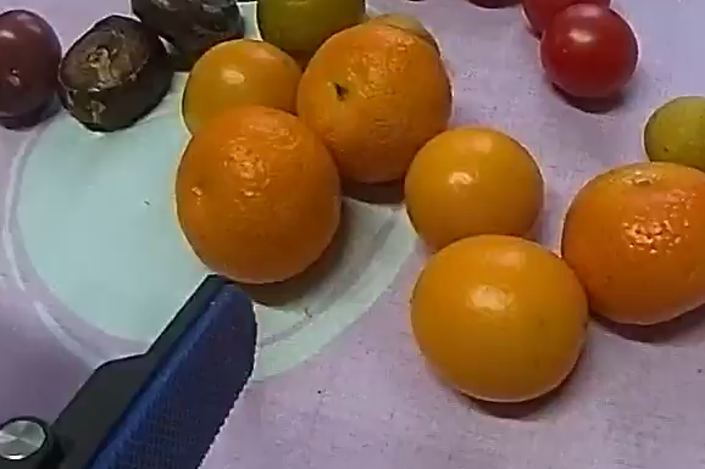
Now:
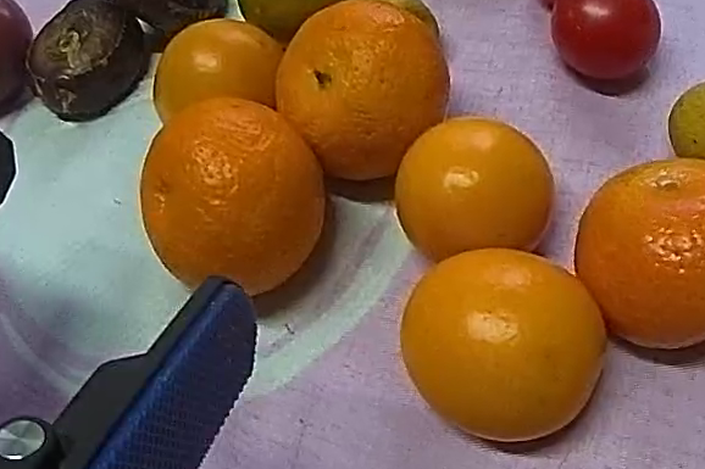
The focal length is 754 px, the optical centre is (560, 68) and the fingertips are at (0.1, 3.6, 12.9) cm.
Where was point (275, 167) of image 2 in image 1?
[301, 165]
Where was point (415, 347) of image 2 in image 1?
[423, 320]
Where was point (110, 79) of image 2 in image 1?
[138, 93]
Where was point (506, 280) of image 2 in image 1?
[504, 260]
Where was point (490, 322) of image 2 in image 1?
[492, 293]
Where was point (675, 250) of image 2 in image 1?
[647, 234]
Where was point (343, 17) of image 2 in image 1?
[360, 38]
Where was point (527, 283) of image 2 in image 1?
[522, 262]
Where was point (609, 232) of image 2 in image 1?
[591, 221]
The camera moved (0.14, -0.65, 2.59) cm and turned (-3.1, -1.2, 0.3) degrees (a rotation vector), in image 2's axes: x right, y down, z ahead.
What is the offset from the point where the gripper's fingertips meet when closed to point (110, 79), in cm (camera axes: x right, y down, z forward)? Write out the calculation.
Same point in image 1: (138, 93)
Lens distortion: too large to triangulate
Depth by eye ≈ 20.3 cm
Right of the camera ≈ -13.9 cm
Down from the camera ≈ 0.4 cm
Offset = (right, down, depth) - fingertips = (-13.9, 0.4, 20.3) - (0.1, 3.6, 12.9) = (-14.0, -3.2, 7.4) cm
If I closed now, would that point be between the fingertips? no
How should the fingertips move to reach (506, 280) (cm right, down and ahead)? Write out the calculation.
Same point in image 1: (504, 260)
Lens distortion: small
With the camera's turn undone = (504, 260) rotated by (3.1, 1.2, -0.3) degrees = (521, 217)
Parallax in y = 217 - 280 = -63 px
Pixels from centre = 217 - 68 = 149 px
Depth = (focal length × move down - pixels from centre × move ahead) / parallax = (754 × (-0.65) - 149 × 2.59) / (-63) = (-490.1 - 385.91) / (-63) = -876.01 / (-63) = 13.9 cm
Right of the camera = (x - centre x) × depth / focal length = (506 - 560) × 13.9 / 754 = -1.0 cm
Down from the camera = (y - centre y) × depth / focal length = (280 - 68) × 13.9 / 754 = 3.9 cm
Offset = (right, down, depth) - fingertips = (-1.0, 3.9, 13.9) - (0.1, 3.6, 12.9) = (-1.1, 0.3, 1.0) cm
If I closed now, would that point be between the fingertips? maybe
